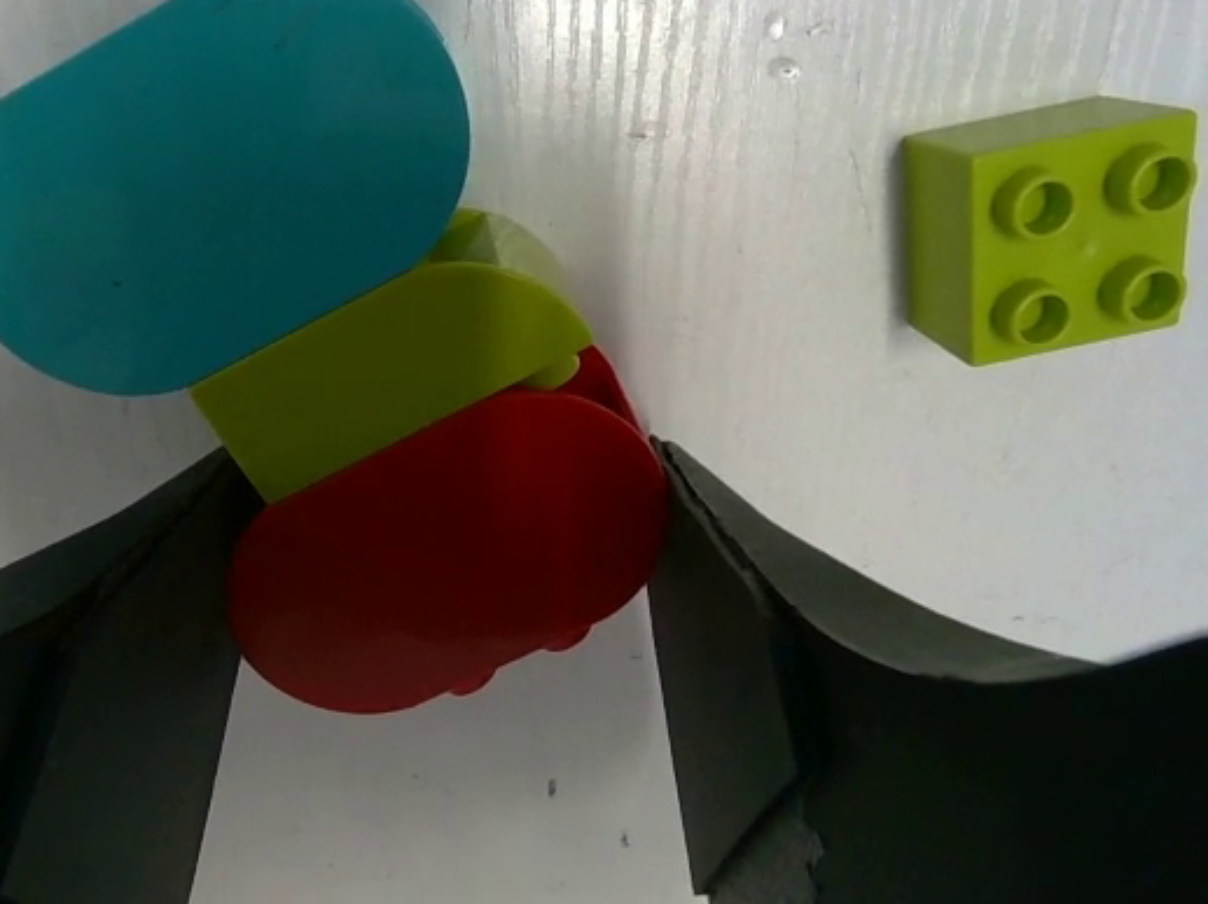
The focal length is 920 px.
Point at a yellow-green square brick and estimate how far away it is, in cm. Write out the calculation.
Position in the image: (1045, 213)
Endpoints: (1049, 107), (1056, 350)
Apparent size = √((1056 − 1049)² + (350 − 107)²) = 243 px
Physical size ≈ 3.6 cm
Depth = focal length × physical size / apparent size = 920 × 3.6 / 243 = 13.6 cm
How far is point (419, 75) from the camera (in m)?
0.101
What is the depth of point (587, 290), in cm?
14.4
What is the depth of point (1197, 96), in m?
0.140
